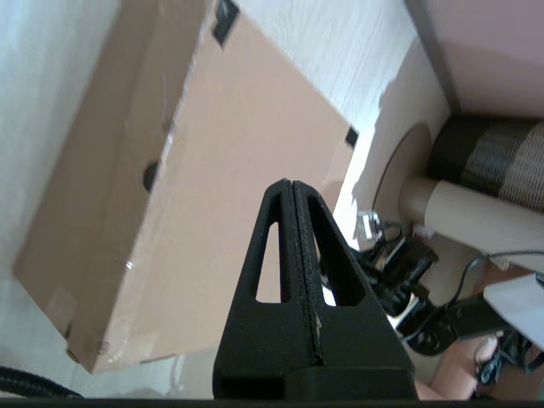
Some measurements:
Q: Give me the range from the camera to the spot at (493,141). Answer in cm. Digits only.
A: 111.9
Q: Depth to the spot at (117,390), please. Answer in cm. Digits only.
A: 50.8
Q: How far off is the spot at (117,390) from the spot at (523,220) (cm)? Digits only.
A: 105.9
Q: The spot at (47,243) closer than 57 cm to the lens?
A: yes
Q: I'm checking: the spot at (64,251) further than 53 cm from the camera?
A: no
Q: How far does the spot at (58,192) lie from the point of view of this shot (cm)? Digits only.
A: 31.8
